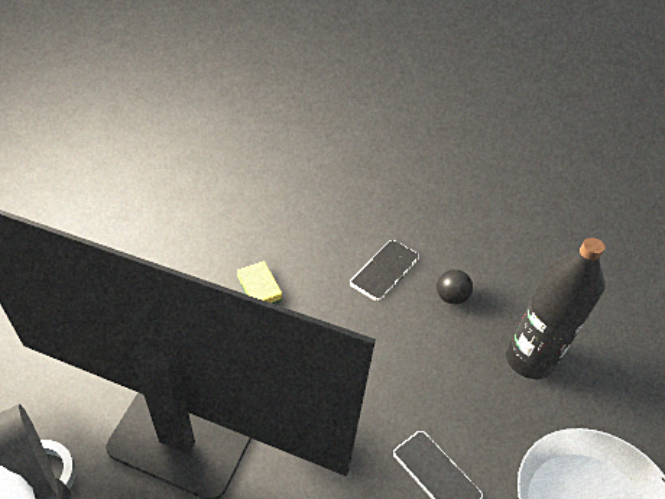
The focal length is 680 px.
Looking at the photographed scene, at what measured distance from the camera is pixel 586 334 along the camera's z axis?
4.302ft

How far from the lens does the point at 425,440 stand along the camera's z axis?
1137mm

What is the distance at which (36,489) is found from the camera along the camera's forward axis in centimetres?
66.0

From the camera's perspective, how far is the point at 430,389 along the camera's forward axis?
1.210 metres

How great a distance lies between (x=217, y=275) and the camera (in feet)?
4.426

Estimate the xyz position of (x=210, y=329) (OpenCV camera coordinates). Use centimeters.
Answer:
(-14.9, 9.7, 81.3)

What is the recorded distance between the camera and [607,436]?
44.40 inches

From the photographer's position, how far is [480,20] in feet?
6.557

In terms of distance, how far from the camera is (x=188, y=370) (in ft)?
3.016

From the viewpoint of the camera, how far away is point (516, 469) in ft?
3.688
